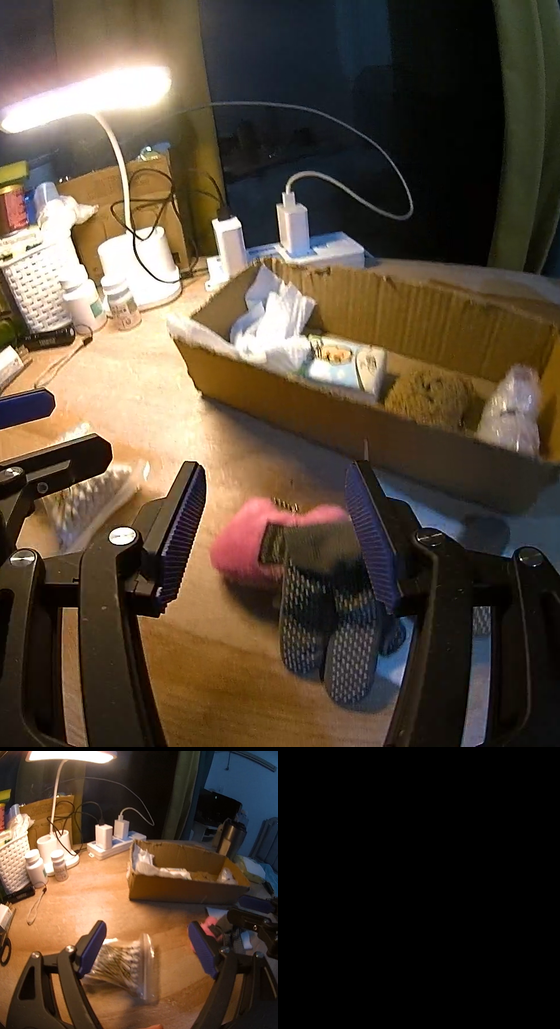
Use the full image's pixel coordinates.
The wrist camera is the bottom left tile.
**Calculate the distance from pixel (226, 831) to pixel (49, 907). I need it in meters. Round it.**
0.52 meters

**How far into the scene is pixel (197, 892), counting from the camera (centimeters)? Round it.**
22 centimeters

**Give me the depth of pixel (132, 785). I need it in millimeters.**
590 millimeters

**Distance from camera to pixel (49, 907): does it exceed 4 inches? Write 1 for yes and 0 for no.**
1

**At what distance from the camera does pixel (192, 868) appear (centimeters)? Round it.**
32 centimeters

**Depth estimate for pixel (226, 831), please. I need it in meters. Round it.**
0.33 meters

